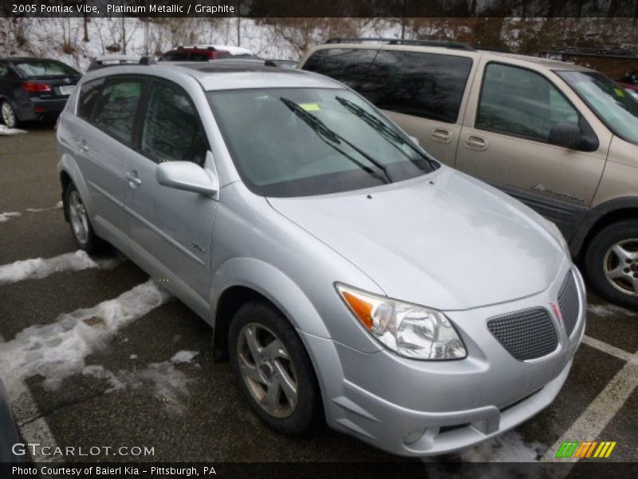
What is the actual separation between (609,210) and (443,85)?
1.83 meters

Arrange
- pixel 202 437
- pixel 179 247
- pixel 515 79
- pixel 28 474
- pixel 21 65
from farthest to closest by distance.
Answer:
pixel 21 65 → pixel 515 79 → pixel 179 247 → pixel 202 437 → pixel 28 474

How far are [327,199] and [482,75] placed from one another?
2728 millimetres

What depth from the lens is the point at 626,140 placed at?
3785 millimetres

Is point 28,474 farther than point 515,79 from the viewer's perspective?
No

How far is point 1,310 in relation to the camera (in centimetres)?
349

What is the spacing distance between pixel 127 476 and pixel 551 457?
1.95 meters

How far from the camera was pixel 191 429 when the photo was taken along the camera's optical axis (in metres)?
2.49

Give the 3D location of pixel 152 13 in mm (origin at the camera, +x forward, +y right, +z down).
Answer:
(23531, -7759, -10550)

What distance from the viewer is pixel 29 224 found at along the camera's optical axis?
5.15 meters

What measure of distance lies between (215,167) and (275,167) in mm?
311

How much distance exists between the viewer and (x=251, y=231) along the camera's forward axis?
2.34m

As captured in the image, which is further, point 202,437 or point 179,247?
point 179,247

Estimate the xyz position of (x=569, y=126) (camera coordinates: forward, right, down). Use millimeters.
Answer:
(3824, 1896, -856)

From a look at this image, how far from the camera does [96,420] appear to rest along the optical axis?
2.52 metres

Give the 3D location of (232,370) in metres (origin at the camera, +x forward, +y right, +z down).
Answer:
(2.77, -0.48, 0.72)

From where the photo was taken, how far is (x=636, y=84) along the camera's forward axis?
38.3ft

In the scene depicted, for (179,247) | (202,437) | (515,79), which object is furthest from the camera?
(515,79)

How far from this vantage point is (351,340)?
1939 mm

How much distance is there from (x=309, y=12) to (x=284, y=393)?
2601 cm

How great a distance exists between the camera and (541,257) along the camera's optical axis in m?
2.40

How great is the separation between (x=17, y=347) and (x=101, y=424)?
967 millimetres

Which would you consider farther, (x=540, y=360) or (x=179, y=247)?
(x=179, y=247)
